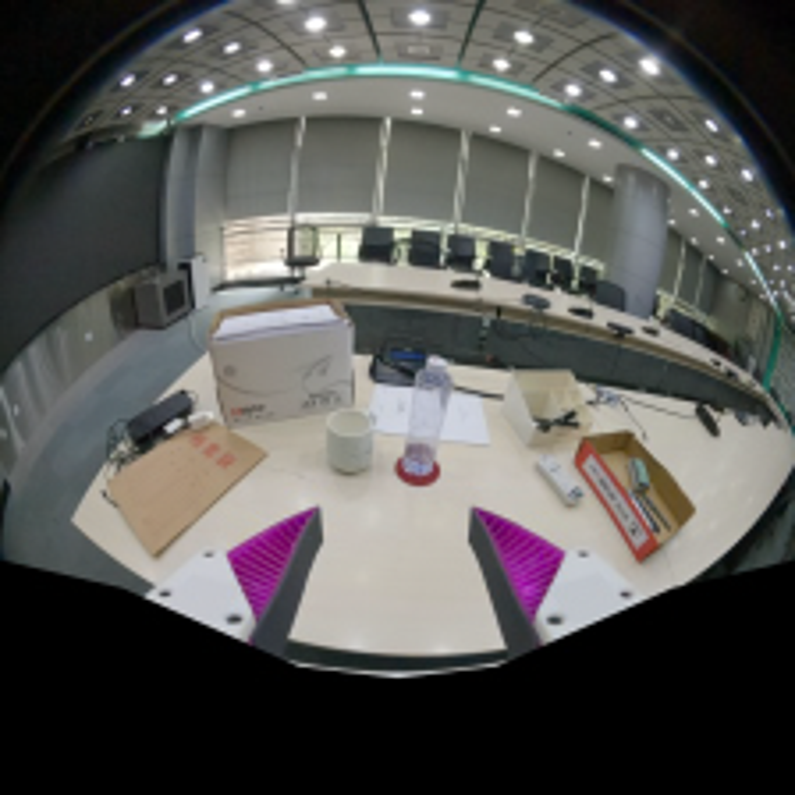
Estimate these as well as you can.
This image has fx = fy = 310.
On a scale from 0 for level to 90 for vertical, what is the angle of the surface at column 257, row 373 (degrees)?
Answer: ~88°.
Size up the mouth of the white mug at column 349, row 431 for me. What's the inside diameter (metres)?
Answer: ~0.079 meters.
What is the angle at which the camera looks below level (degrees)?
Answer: ~33°.
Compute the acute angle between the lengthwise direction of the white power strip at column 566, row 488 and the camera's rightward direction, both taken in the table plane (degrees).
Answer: ~68°.
